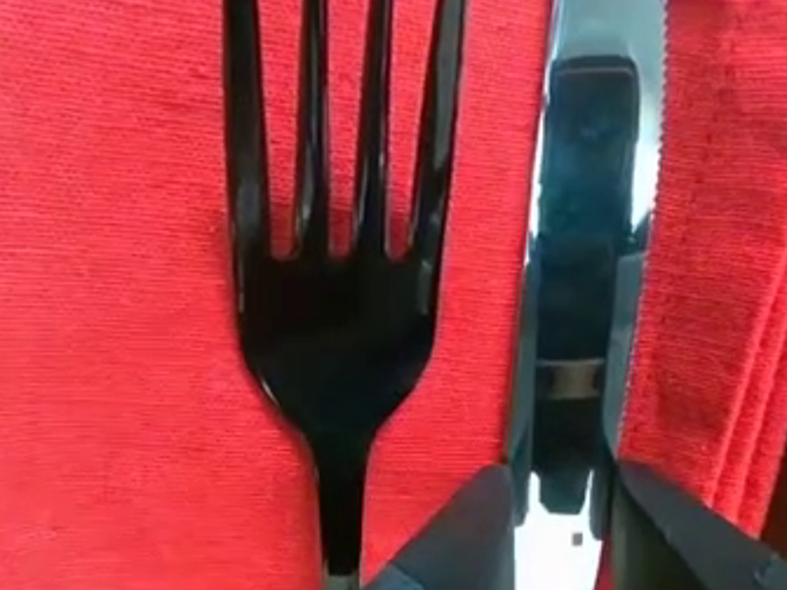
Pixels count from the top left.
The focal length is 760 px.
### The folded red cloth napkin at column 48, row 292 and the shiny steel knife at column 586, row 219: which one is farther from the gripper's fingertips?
The folded red cloth napkin.

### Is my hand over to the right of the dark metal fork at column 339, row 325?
Yes.

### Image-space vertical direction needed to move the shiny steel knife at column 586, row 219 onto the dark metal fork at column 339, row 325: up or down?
Down.

